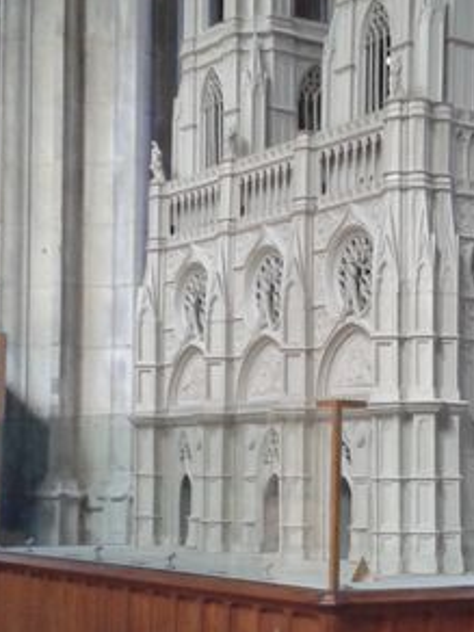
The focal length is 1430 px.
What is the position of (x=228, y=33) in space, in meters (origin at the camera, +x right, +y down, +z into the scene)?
(-0.05, -1.97, 10.27)

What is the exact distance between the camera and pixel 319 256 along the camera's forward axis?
880 cm

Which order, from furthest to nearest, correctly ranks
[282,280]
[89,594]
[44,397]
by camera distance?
[44,397], [282,280], [89,594]

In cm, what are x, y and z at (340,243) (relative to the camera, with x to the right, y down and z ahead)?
(62, -43, 862)

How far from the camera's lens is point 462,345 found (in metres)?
8.02

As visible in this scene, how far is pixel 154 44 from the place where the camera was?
11.9 metres

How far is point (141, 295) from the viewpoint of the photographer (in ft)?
34.4

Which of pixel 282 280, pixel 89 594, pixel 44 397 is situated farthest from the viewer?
pixel 44 397

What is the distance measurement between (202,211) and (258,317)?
3.92 ft

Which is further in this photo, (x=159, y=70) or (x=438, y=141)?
(x=159, y=70)

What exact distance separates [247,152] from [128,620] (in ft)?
12.7

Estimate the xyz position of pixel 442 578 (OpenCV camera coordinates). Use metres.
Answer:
(1.04, 1.34, 7.18)

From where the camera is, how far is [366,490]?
26.7 ft

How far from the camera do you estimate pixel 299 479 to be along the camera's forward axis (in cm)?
878

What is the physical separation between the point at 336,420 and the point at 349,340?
3091 mm

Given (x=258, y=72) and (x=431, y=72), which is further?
(x=258, y=72)

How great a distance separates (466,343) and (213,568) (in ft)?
7.34

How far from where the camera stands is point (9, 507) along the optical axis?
11326 millimetres

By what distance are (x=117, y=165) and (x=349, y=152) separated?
3.45 meters

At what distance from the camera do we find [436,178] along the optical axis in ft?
26.3

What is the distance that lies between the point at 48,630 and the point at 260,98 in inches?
159

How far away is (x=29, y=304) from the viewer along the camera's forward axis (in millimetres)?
11582

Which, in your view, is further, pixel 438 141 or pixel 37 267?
pixel 37 267
